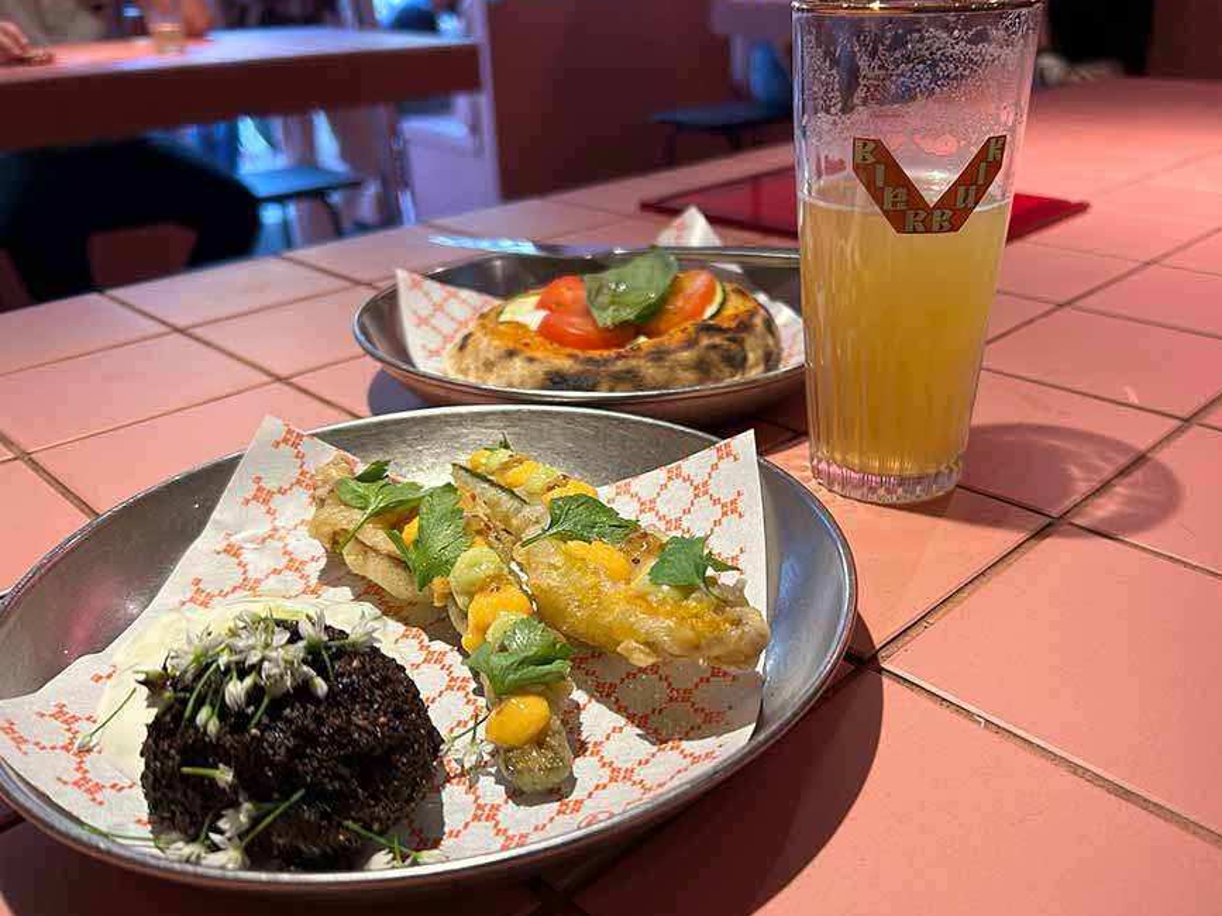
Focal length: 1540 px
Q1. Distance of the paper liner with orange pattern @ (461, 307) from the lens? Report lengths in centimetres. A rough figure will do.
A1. 70 cm

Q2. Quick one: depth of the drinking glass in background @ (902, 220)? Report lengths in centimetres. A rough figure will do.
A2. 51 cm

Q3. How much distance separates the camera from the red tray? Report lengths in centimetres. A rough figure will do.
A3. 91 cm

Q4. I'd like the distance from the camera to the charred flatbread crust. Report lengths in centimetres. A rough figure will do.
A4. 59 cm

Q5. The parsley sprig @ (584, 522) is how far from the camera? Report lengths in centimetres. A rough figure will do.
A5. 46 cm

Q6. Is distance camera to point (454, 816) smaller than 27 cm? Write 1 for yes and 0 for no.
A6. 0

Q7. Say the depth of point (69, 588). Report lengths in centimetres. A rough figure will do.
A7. 47 cm

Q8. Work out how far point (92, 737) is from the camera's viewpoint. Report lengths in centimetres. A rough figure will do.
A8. 42 cm

